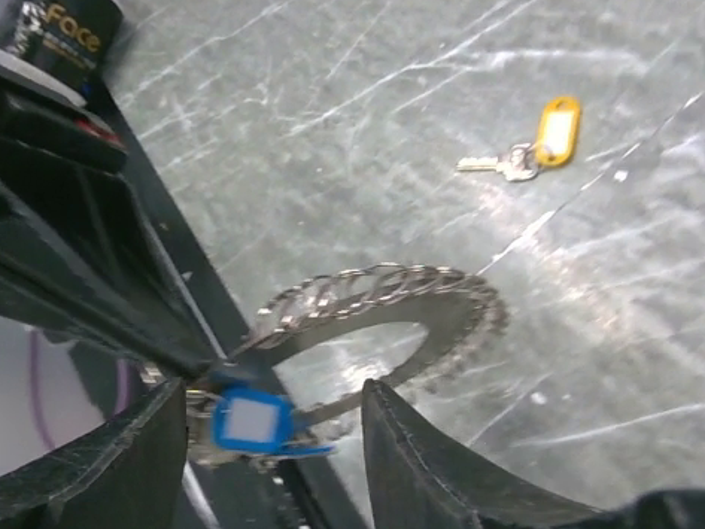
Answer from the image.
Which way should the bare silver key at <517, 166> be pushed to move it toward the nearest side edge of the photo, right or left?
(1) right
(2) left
(1)
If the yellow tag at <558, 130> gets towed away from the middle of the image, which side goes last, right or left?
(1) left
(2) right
(1)
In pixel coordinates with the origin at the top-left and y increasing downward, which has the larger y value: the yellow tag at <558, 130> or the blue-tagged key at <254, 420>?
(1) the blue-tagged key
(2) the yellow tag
(1)
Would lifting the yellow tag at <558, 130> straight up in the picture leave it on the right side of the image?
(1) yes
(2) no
(1)
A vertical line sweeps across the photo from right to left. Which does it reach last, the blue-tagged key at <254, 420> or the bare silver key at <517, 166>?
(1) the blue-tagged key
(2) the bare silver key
(1)
